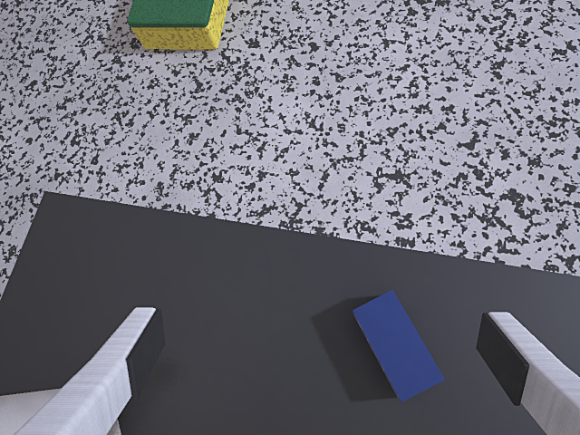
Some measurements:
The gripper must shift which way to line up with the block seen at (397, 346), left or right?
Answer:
Right.
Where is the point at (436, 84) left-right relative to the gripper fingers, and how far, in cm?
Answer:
Right 9.1 cm.
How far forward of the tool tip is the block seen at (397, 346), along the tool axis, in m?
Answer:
0.077 m.
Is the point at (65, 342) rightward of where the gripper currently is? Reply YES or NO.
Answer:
NO.
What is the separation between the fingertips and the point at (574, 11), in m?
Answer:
0.308 m.
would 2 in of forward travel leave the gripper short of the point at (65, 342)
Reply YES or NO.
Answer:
YES.
